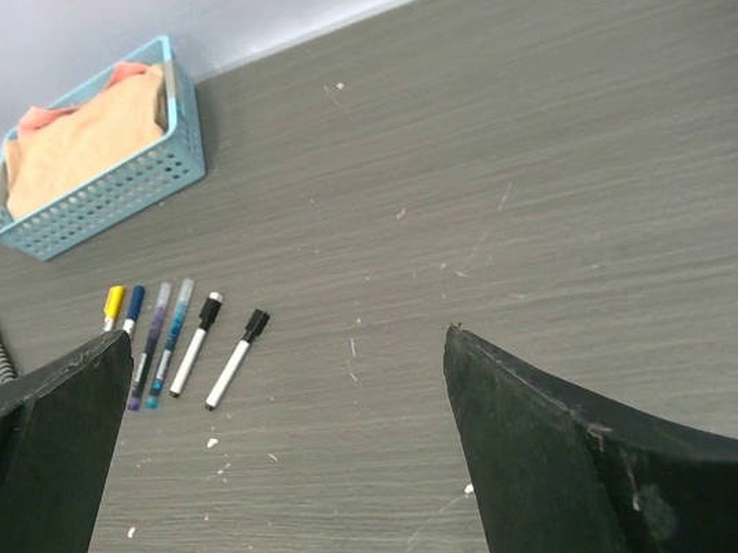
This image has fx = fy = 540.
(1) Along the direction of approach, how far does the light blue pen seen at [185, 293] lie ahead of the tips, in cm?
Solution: About 27.4 cm.
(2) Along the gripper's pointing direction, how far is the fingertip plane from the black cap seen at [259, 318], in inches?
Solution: About 8.4 in.
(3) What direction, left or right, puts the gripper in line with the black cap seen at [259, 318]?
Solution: Left.
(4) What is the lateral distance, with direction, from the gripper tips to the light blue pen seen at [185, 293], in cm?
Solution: 11.1 cm to the left.
